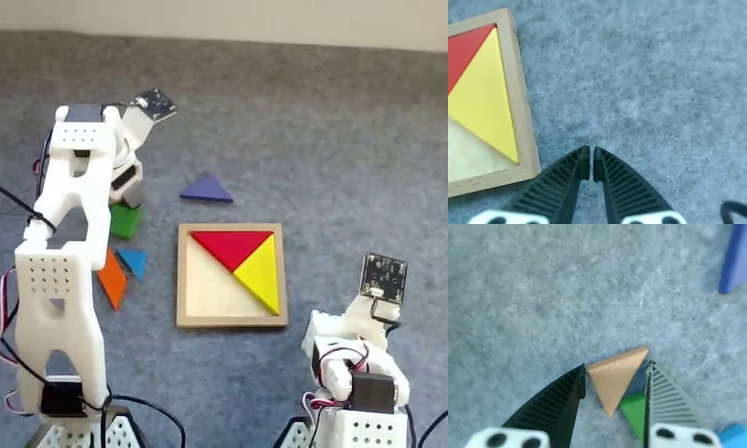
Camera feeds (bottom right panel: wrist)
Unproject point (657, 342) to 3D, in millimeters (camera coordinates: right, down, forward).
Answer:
(33, 3, 115)

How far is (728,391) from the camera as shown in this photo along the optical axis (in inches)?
4.80

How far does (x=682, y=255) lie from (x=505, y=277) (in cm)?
8.8

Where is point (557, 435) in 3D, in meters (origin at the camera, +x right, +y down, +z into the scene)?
(-0.015, 0.037, 0.080)

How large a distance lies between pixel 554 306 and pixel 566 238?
0.110 ft

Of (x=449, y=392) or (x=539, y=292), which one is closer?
(x=539, y=292)

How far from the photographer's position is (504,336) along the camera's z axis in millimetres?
120

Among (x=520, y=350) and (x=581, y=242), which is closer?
(x=581, y=242)

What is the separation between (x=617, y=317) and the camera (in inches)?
4.38

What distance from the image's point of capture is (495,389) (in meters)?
0.133

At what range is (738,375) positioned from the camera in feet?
0.387

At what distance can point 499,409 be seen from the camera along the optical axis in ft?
0.454

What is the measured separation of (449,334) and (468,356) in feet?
0.054

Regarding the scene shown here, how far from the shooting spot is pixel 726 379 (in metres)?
0.119

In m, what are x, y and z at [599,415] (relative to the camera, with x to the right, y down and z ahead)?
(0.002, 0.050, 0.134)

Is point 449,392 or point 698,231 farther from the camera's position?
point 449,392

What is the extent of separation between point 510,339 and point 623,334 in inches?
2.51

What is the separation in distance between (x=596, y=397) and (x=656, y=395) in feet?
0.150

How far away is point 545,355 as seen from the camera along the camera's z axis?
0.122 metres

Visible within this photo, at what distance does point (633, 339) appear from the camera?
0.115 m

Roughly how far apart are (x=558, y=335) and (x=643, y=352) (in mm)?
47
